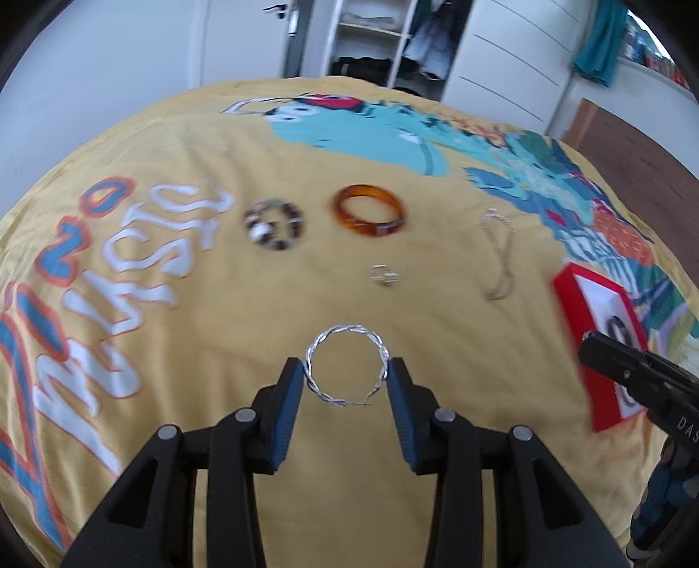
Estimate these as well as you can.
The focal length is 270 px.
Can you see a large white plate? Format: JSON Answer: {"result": false}
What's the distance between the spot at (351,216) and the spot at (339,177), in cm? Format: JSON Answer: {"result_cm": 8.4}
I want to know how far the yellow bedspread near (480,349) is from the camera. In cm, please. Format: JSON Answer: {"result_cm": 19.3}
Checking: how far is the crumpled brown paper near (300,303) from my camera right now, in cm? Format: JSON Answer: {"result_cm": null}
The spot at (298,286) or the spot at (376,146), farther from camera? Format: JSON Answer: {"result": "spot at (376,146)"}
